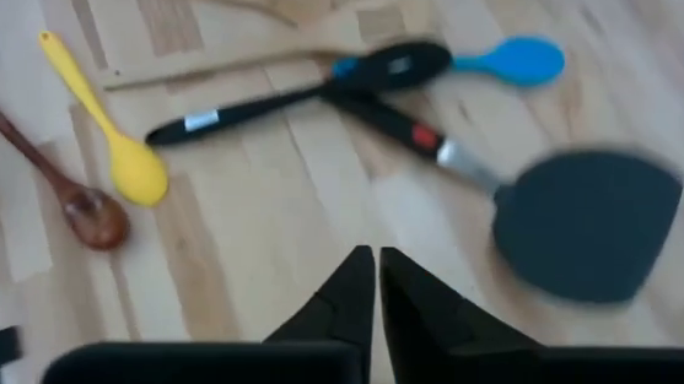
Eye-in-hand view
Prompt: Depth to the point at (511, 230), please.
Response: 30.8 cm

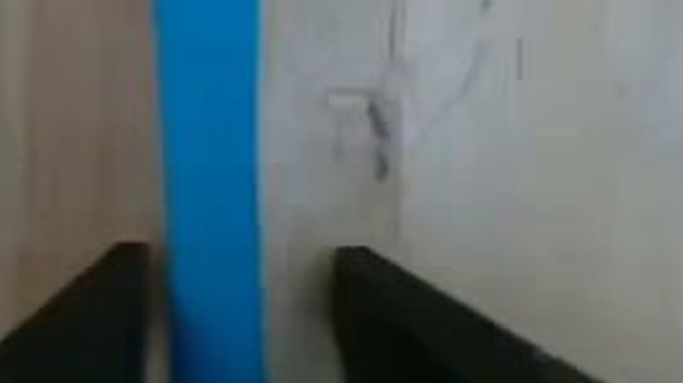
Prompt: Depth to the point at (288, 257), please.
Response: 10.5 cm

